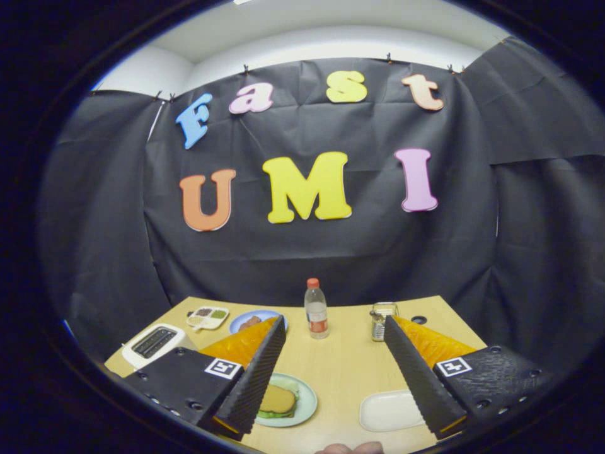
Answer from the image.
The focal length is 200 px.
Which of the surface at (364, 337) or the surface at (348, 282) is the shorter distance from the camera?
surface at (364, 337)

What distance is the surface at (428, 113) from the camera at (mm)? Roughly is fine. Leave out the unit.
679

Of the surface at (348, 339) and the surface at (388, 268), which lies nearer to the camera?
surface at (348, 339)

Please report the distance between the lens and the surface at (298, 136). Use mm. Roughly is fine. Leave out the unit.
810

